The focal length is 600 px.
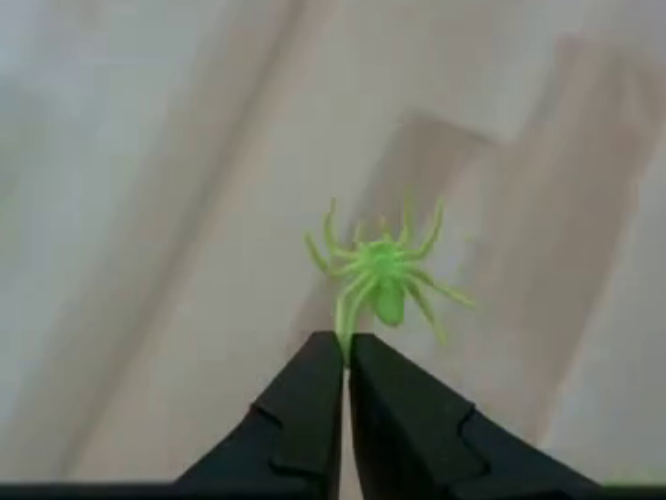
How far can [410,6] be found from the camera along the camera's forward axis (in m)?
0.240

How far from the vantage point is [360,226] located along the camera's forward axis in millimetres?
219

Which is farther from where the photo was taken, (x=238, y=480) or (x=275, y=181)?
(x=275, y=181)

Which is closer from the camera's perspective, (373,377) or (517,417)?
(373,377)

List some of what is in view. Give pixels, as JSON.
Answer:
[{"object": "yellow-green spider", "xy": [382, 272]}]

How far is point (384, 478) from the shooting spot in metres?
0.080

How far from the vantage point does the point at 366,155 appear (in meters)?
0.226

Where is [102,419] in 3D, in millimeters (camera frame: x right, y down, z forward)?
(-83, 61, 208)

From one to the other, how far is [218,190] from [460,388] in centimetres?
11.3

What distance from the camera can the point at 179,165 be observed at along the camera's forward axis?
23.1 centimetres

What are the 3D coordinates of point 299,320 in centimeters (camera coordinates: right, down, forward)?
(-1.2, 2.5, 21.2)

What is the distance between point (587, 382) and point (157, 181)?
0.170 metres

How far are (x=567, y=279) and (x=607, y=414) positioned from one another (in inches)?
1.78

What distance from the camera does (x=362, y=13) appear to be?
24.1 cm

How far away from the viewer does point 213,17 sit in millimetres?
247

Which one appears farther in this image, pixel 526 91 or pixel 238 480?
pixel 526 91

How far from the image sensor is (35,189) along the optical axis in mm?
233

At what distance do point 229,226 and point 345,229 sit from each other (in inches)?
1.72
